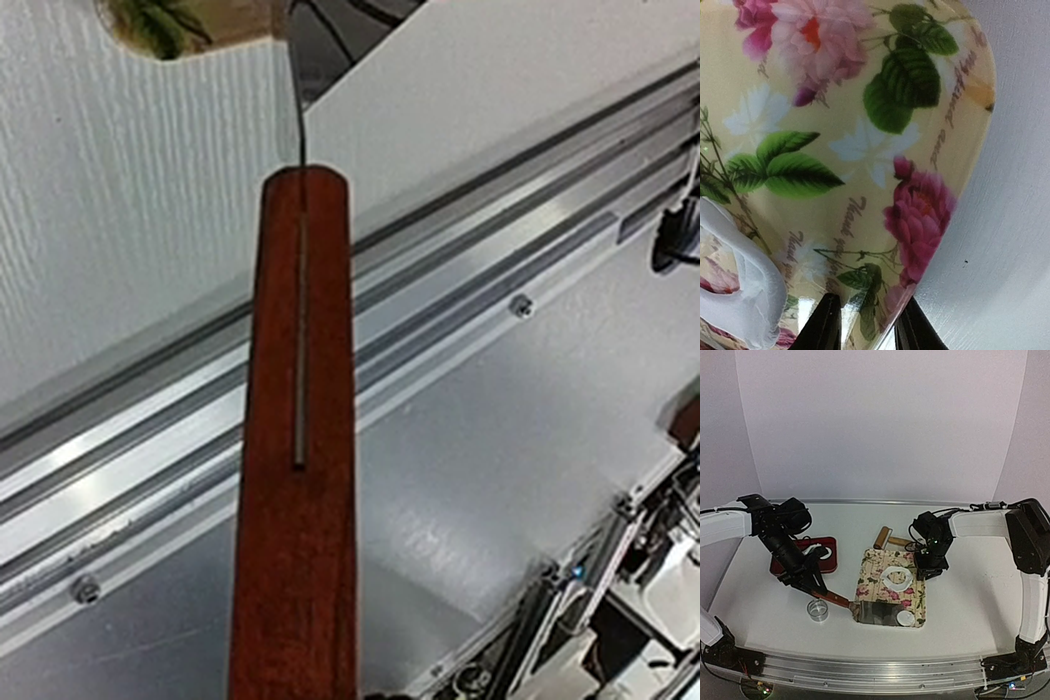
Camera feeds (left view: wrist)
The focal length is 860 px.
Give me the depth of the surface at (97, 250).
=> ~24.4cm
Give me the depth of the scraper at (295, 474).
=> ~10.3cm
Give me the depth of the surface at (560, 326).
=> ~47.5cm
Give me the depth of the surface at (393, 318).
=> ~35.1cm
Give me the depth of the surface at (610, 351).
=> ~56.1cm
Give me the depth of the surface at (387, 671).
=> ~63.8cm
